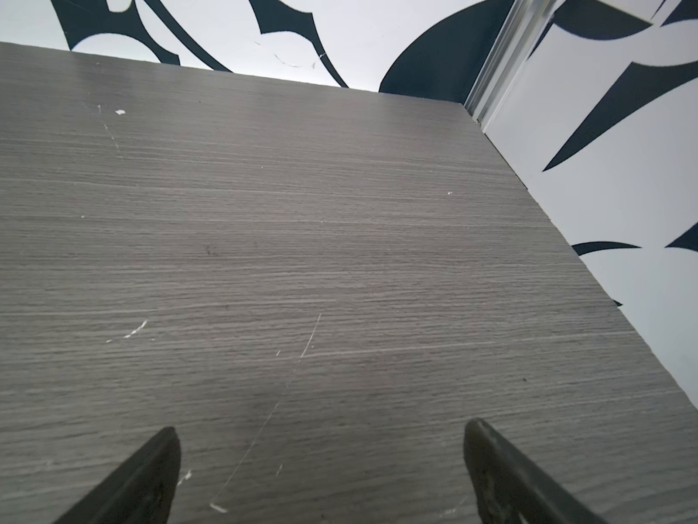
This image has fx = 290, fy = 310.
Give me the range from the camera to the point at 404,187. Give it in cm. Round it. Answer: 28
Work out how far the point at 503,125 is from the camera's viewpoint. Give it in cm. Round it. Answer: 41
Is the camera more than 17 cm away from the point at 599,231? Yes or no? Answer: yes
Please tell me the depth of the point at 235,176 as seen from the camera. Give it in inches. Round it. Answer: 9
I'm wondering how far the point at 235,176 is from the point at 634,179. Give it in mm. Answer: 347
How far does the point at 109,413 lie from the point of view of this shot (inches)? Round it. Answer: 5
